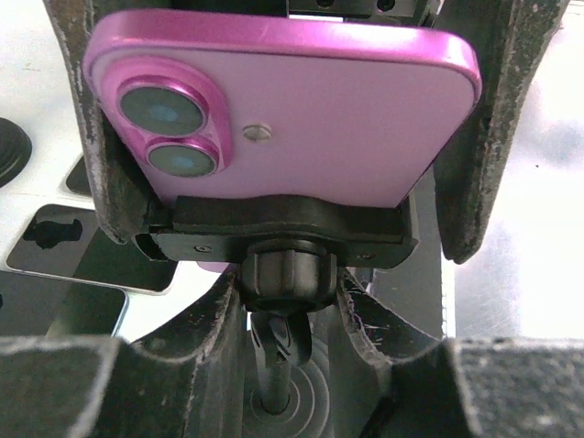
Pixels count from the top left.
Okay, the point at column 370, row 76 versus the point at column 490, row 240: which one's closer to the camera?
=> point at column 370, row 76
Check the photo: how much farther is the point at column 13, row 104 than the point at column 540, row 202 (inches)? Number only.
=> 3.3
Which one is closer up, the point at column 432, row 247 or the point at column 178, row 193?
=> point at column 178, row 193
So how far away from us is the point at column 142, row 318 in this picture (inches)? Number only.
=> 12.5
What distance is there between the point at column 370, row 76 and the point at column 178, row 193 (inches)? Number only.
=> 2.4
